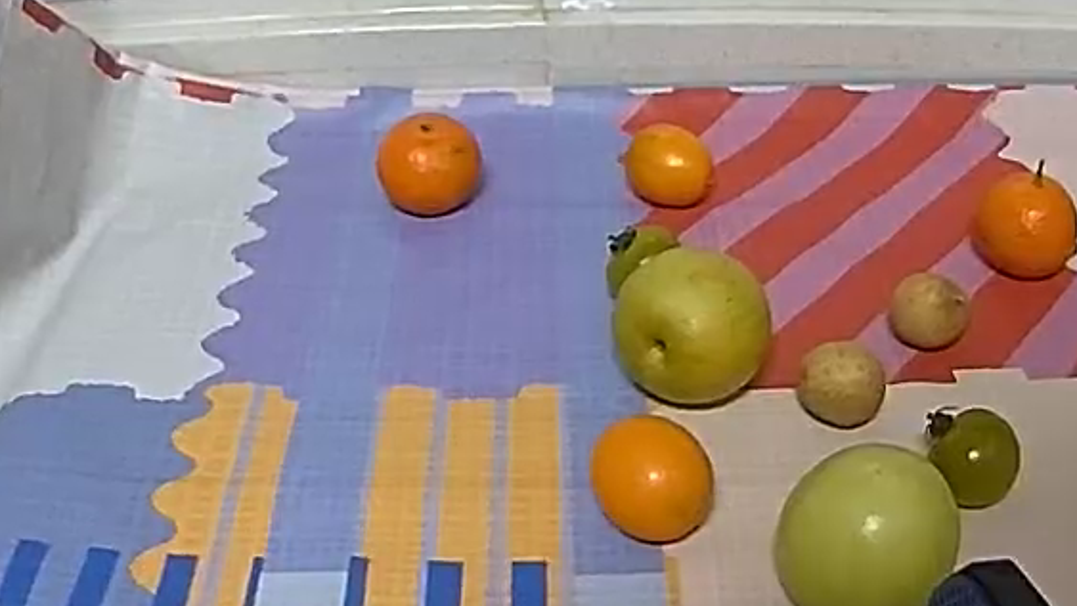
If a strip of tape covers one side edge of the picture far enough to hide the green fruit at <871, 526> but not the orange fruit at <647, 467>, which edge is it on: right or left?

right

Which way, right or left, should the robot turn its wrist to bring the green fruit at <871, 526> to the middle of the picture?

right

